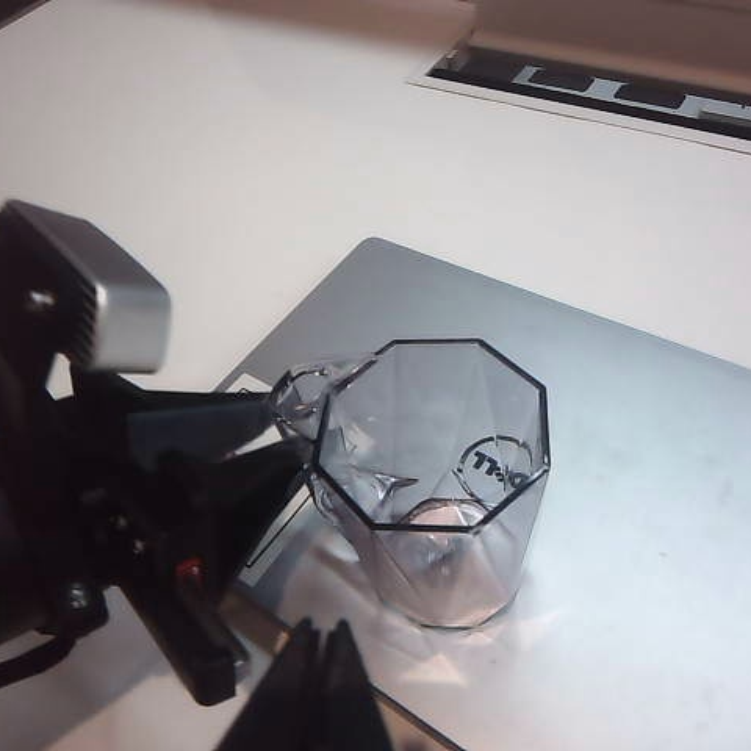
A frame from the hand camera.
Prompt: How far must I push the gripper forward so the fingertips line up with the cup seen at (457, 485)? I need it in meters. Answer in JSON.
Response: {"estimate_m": 0.189}

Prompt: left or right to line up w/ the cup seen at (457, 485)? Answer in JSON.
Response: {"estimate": "right"}

